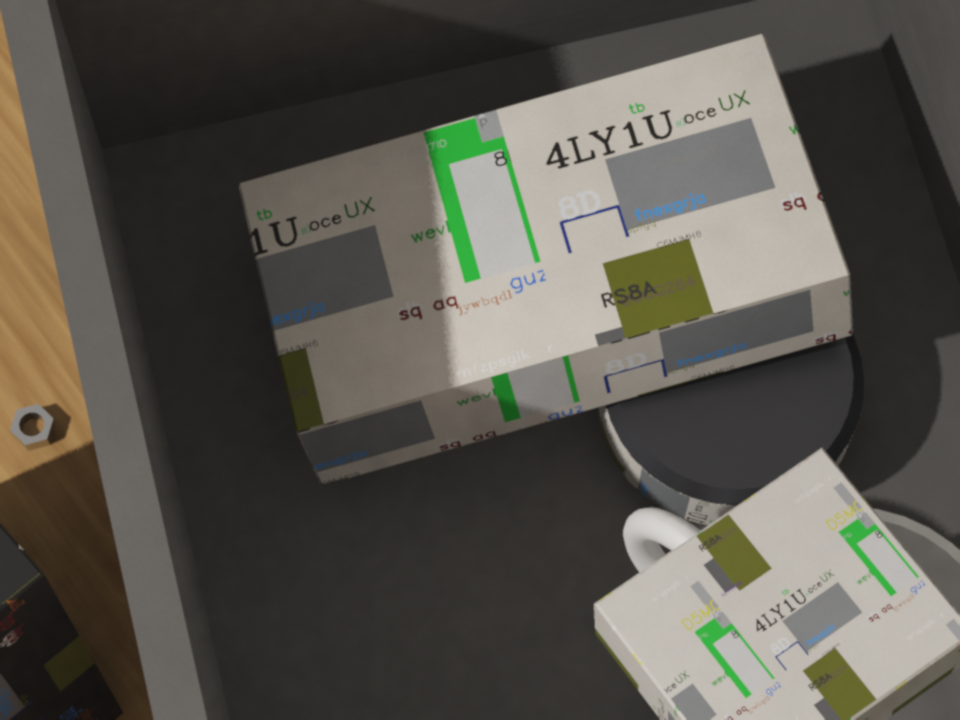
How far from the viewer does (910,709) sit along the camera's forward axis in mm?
883

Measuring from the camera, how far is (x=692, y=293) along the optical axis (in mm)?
849

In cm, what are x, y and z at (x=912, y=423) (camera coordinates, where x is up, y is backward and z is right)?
(-2.1, -91.9, 14.5)

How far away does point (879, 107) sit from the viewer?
3.139 ft

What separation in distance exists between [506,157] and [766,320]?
0.100 m

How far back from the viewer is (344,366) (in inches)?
33.66

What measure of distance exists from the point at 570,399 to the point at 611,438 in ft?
0.107

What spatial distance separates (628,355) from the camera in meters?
0.855

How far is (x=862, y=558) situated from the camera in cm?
77.0

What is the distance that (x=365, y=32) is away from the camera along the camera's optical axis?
91.6 centimetres

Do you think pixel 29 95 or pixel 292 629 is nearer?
pixel 29 95

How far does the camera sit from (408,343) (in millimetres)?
855

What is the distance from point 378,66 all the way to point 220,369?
0.388 feet

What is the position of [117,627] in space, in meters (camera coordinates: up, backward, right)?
(-0.087, -0.898, -0.119)

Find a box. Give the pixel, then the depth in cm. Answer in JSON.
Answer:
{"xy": [545, 260], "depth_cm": 86.2}

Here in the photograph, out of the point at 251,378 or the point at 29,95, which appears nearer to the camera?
the point at 29,95

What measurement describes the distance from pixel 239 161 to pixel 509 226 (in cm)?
12.5

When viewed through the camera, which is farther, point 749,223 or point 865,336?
point 865,336
